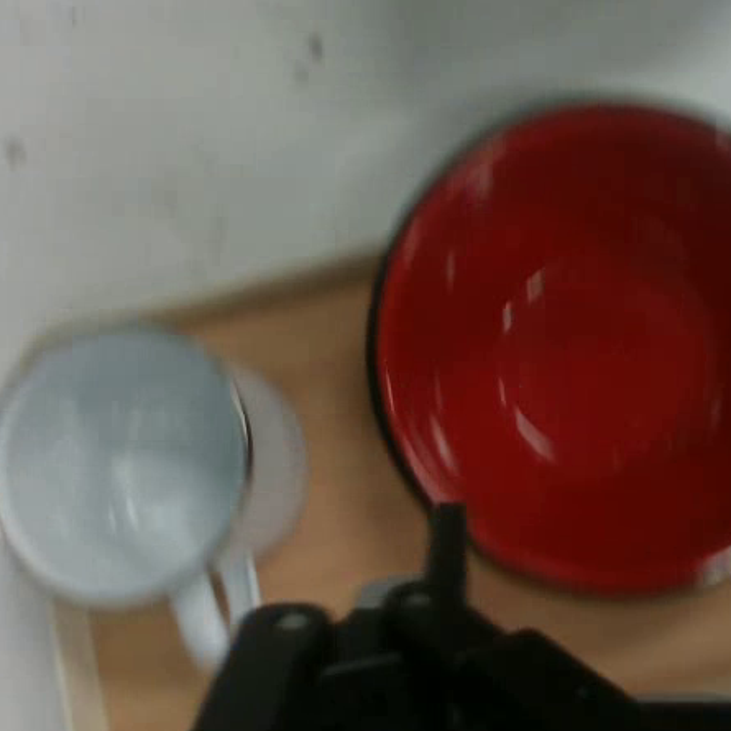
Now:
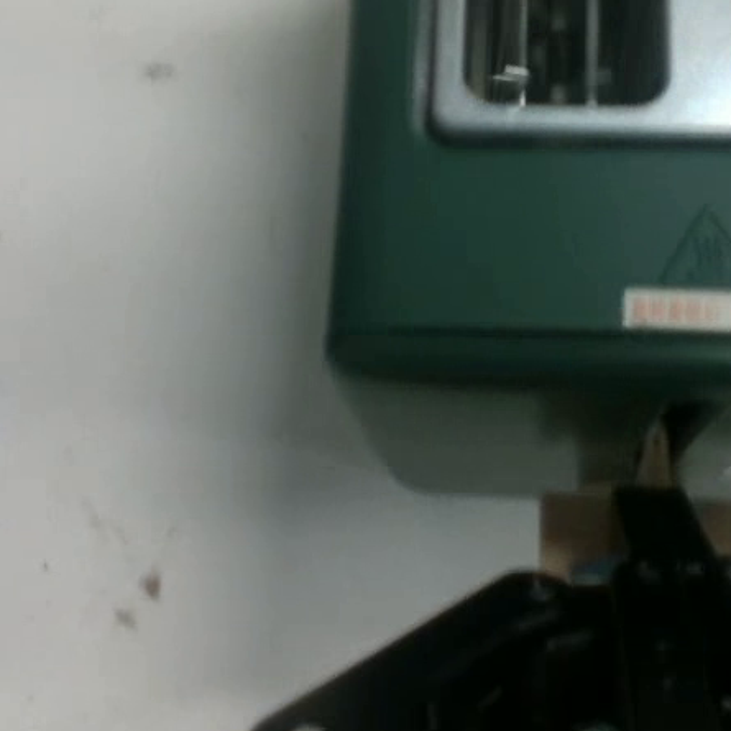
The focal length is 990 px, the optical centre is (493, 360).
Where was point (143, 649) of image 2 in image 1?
[311, 100]
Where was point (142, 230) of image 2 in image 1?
out of view
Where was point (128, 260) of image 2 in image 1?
out of view
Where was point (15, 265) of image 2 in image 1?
out of view
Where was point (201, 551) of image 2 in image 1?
[339, 26]
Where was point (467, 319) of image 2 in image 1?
out of view
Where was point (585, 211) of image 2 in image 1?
out of view
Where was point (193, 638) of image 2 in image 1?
[345, 87]
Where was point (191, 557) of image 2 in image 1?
[333, 32]
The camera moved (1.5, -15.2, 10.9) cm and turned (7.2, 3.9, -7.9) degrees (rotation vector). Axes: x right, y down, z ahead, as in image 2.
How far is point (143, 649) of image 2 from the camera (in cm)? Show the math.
In image 1: (311, 100)
Lens distortion: small
Without the rotation = (311, 100) rotated by (-7.2, -3.9, 7.9) degrees = (275, 200)
Disparity in y = 200 − 649 = -449 px
Pixels from centre = 200 − 360 = -160 px
Depth = (focal length × move down − pixels from centre × move ahead) / disparity = (990 × (-15.2) − (-160) × 10.9) / (-449) = (-15048 − (-1744)) / (-449) = -13304 / (-449) = 29.6 cm
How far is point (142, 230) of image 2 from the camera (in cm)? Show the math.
In image 1: out of view, so can't triangulate
Depth by eye ≈ 33.3 cm
